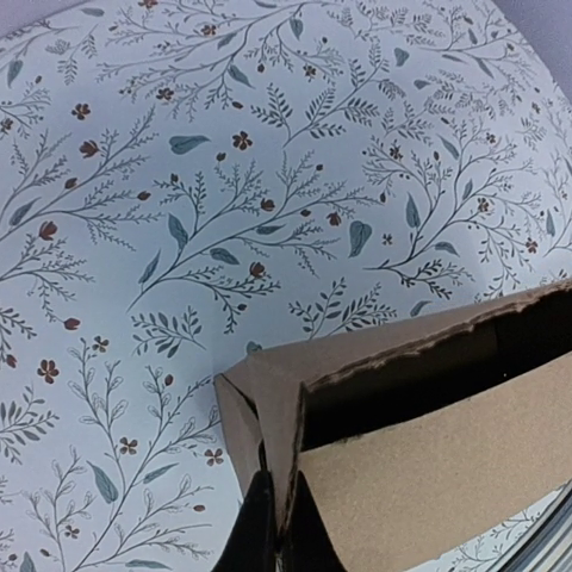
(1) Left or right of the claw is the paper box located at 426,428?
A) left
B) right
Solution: B
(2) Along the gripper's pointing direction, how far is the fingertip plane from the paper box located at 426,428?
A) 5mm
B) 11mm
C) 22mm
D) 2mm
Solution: C
